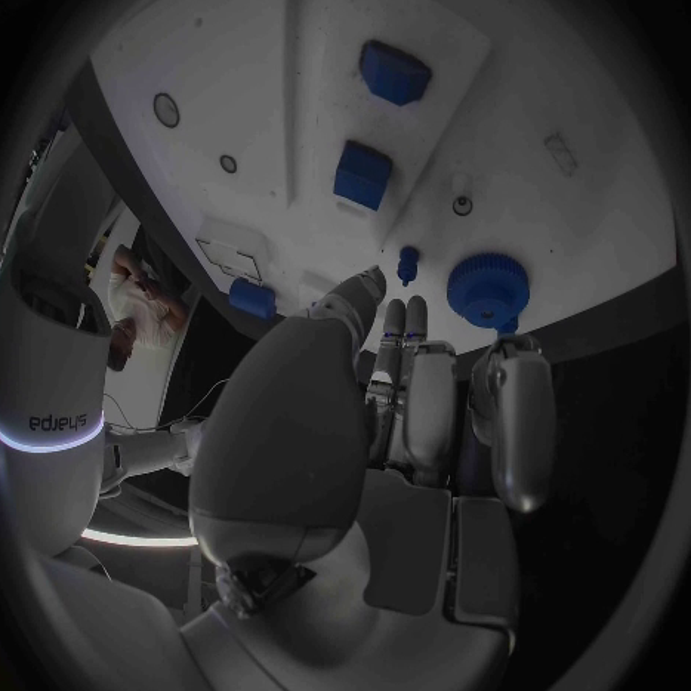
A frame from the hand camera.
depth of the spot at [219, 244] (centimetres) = 15.5
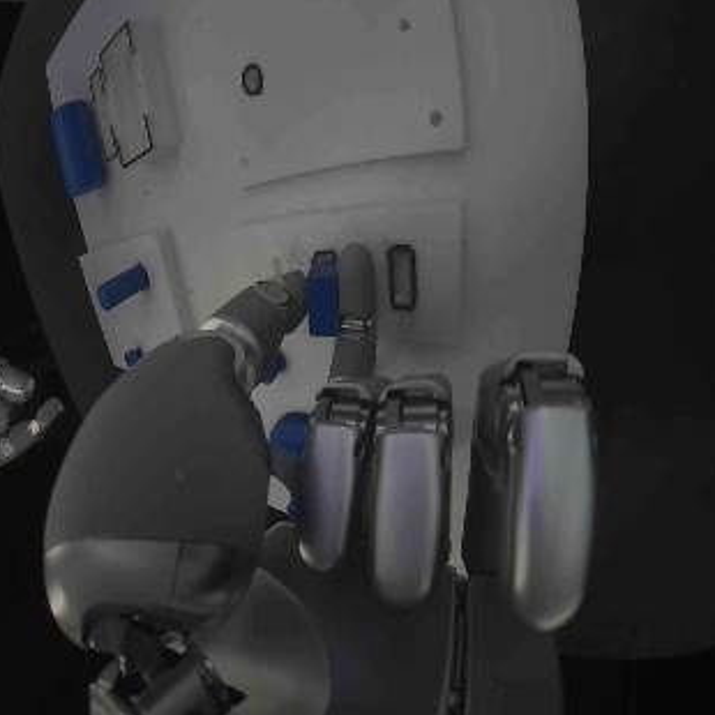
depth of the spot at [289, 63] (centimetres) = 10.9
